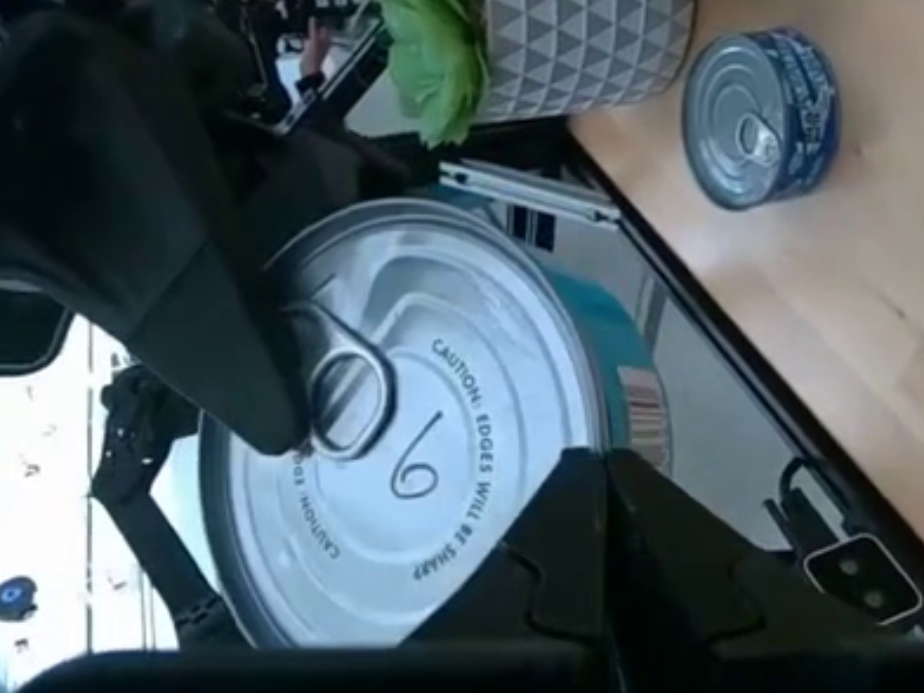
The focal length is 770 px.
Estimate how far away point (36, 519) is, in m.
4.585
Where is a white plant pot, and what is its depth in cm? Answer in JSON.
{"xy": [588, 22], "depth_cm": 41.1}
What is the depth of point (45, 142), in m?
0.136
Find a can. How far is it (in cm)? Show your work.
Location: (760, 88)
Endpoints: (752, 34), (770, 200)
Apparent size = √((770 - 752)² + (200 - 34)²) = 167 px
Real size ≈ 7.7 cm
Depth = focal length · real size / apparent size = 770 · 7.7 / 167 = 35.5 cm
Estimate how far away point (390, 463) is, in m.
0.129
